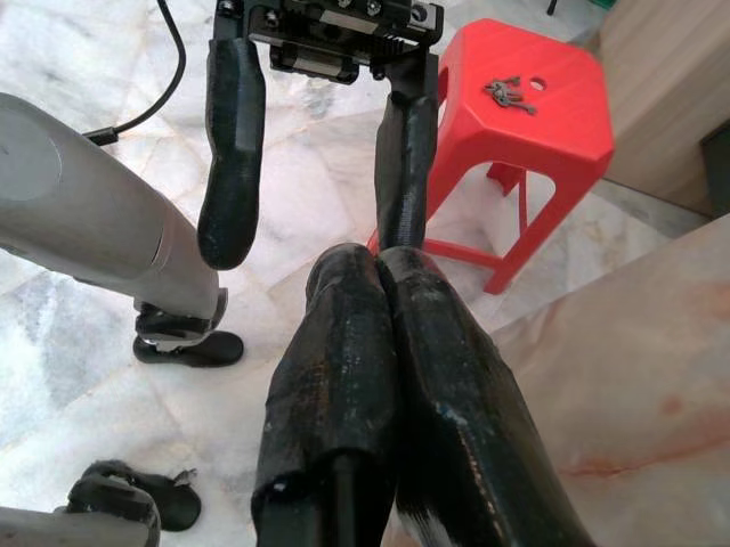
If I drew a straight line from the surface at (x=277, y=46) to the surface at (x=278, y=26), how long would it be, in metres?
~0.009 metres
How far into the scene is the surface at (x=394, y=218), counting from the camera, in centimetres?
~15.7 centimetres
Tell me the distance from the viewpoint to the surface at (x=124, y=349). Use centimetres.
~78.5 centimetres
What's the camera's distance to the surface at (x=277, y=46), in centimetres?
~16.5 centimetres
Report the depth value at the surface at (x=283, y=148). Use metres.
~1.006 metres
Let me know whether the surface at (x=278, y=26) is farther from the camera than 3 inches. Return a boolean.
true
